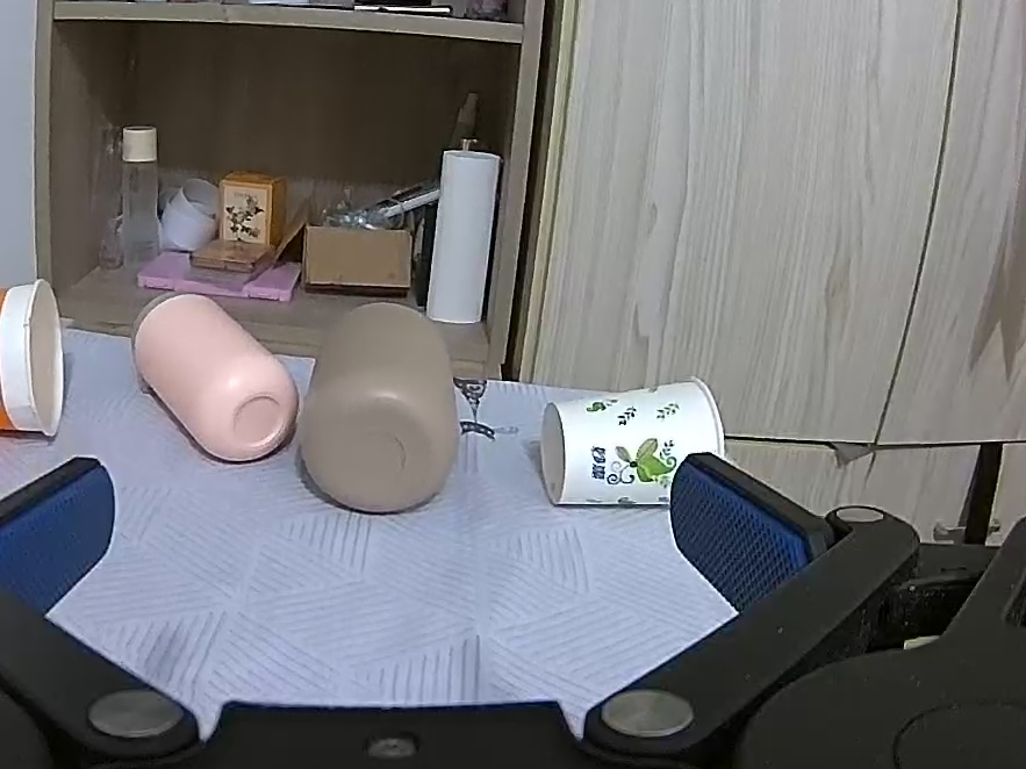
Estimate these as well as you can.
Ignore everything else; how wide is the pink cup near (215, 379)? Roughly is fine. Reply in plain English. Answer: The physical width of the pink cup near (215, 379) comes out to 6 centimeters.
